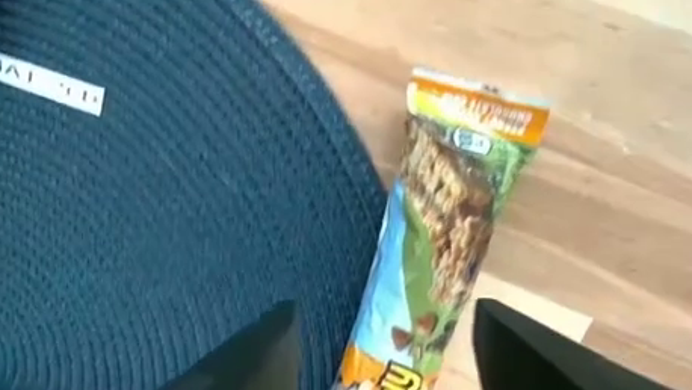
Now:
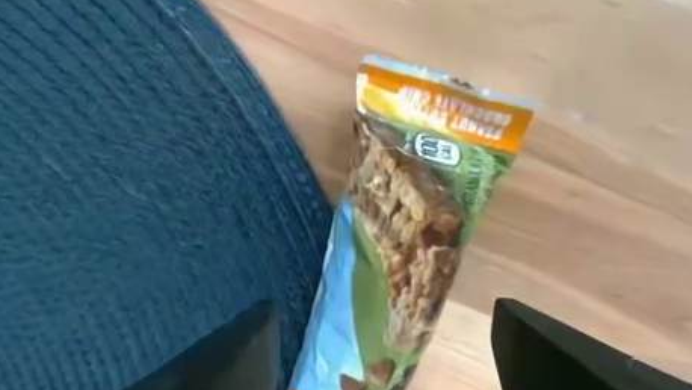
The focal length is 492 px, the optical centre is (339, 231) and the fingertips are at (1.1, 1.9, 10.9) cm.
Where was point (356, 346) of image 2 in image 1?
[406, 302]
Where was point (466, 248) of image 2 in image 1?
[496, 222]
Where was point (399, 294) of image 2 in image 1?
[441, 256]
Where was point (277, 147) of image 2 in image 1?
[343, 144]
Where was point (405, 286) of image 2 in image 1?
[446, 250]
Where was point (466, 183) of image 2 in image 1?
[495, 168]
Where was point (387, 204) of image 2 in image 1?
[431, 183]
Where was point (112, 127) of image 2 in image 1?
[215, 130]
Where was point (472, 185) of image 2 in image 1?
[500, 169]
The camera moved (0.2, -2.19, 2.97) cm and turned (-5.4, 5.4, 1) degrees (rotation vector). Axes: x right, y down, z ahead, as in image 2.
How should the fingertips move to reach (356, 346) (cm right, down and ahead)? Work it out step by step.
In image 1: (406, 302)
Lens distortion: small
Without the rotation = (406, 302) rotated by (5.4, -5.4, -1) degrees = (360, 254)
Parallax in y = 254 - 346 = -92 px
Pixels from centre = 254 - 231 = 23 px
Depth = (focal length × move down - pixels from centre × move ahead) / parallax = (492 × (-2.19) - 23 × 2.97) / (-92) = (-1077.48 - 68.31) / (-92) = -1145.79 / (-92) = 12.5 cm
Right of the camera = (x - centre x) × depth / focal length = (356 - 339) × 12.5 / 492 = 0.4 cm
Down from the camera = (y - centre y) × depth / focal length = (346 - 231) × 12.5 / 492 = 2.9 cm
Offset = (right, down, depth) - fingertips = (0.4, 2.9, 12.5) - (1.1, 1.9, 10.9) = (-0.7, 1.0, 1.6) cm
Between the fingers? maybe
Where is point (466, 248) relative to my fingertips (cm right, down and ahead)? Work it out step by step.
In image 1: (496, 222)
Lens distortion: small
Without the rotation = (496, 222) rotated by (5.4, -5.4, -1) degrees = (446, 174)
Parallax in y = 174 - 248 = -74 px
Pixels from centre = 174 - 231 = -57 px
Depth = (focal length × move down - pixels from centre × move ahead) / parallax = (492 × (-2.19) - (-57) × 2.97) / (-74) = (-1077.48 - (-169.29)) / (-74) = -908.19 / (-74) = 12.3 cm
Right of the camera = (x - centre x) × depth / focal length = (466 - 339) × 12.3 / 492 = 3.2 cm
Down from the camera = (y - centre y) × depth / focal length = (248 - 231) × 12.3 / 492 = 0.4 cm
Offset = (right, down, depth) - fingertips = (3.2, 0.4, 12.3) - (1.1, 1.9, 10.9) = (2.1, -1.5, 1.4) cm
Between the fingers? no
